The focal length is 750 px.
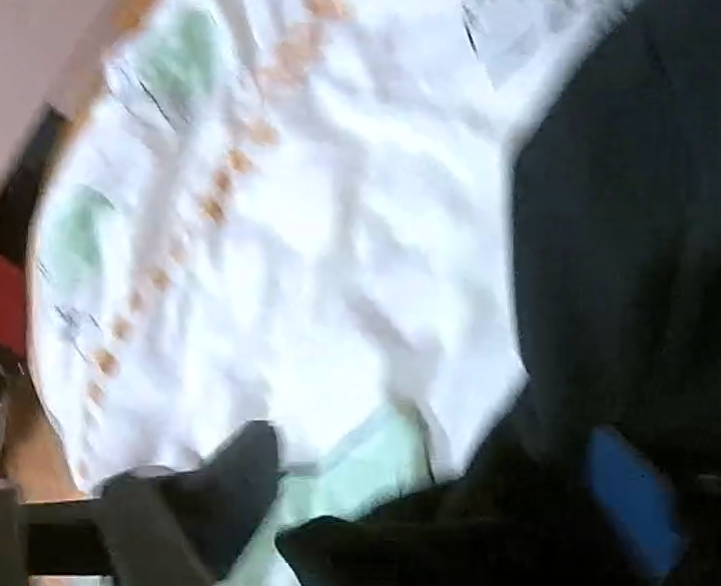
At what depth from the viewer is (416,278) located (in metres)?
0.377

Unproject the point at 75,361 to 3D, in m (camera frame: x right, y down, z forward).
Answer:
(-0.283, 0.068, 0.700)

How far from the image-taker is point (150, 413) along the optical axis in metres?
0.533

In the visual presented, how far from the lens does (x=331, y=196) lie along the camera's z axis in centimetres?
48.7

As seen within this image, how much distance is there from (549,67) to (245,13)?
1.750 ft

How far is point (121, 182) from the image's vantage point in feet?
2.560

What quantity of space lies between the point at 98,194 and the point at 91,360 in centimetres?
21.7

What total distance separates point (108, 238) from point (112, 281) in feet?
0.218

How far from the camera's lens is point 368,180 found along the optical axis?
46.8cm

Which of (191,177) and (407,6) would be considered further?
(191,177)

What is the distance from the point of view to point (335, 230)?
1.512ft

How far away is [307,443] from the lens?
1.221 feet

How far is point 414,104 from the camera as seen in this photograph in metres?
0.465

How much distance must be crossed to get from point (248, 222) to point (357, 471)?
0.299 metres

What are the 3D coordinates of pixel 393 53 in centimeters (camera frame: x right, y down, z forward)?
(2.2, -17.8, 53.6)

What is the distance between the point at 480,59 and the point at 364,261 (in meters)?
0.140

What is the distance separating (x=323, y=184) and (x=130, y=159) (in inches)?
14.60

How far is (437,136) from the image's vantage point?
1.403 ft

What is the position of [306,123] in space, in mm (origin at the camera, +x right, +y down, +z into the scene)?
(-44, -135, 588)
